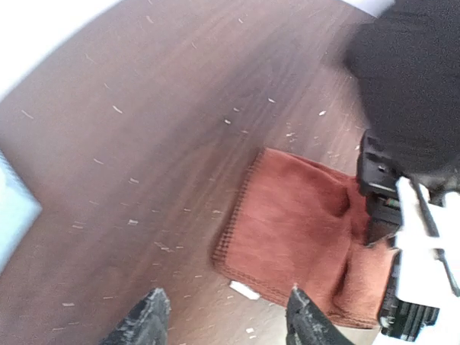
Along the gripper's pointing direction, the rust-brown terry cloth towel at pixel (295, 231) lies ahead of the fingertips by 13.4 cm.
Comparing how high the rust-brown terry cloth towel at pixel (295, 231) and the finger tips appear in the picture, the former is higher.
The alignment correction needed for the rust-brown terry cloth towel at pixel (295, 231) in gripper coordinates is 6.9 cm to the right and 6.9 cm down.
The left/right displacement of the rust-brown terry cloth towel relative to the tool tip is 6.9 cm to the right.
